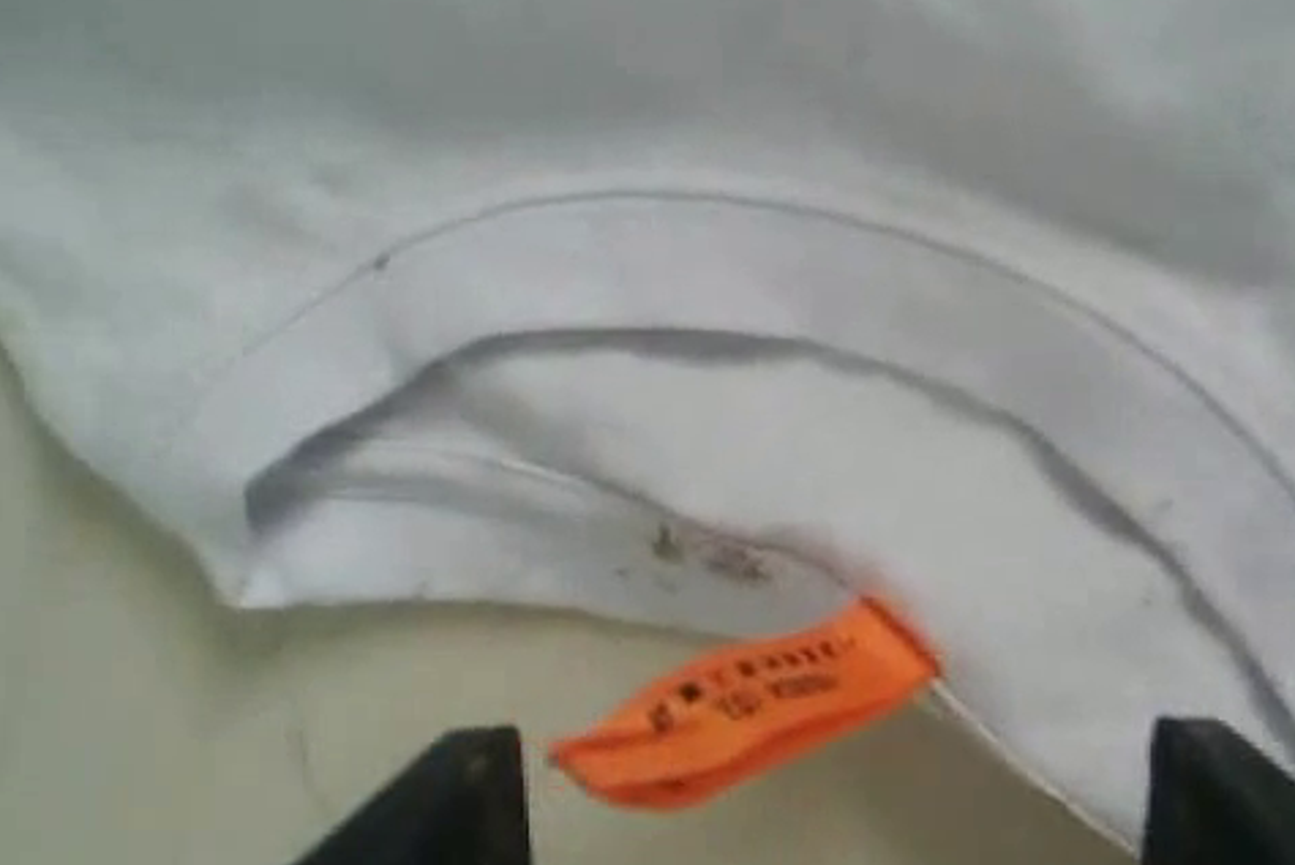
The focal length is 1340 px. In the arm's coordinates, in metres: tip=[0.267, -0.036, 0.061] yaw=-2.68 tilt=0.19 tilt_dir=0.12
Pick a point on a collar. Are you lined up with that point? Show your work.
Collar: pixel (775, 309)
Where the gripper would land: (927, 535)
Gap right in the picture ≈ -0.024 m
Gap up in the picture ≈ 0.031 m
Picture right, in the arm's axes = (cos(yaw), sin(yaw)) = (cos(-2.68), sin(-2.68)) = (-0.895, -0.445)
Picture up, in the arm's axes = (-sin(yaw), cos(yaw)) = (0.445, -0.895)
Move = gap right * picture right + gap up * picture up = -0.024 * (-0.895, -0.445) + 0.031 * (0.445, -0.895) = (0.035, -0.017) m
New position = tip + move = (0.267, -0.036) + (0.035, -0.017) = (0.302, -0.053) m
Distance to move = sqrt(0.035^2 + (-0.017)^2) = 0.039 m
Lined up (within 0.02 m)? 0.039 >= 0.02, so no
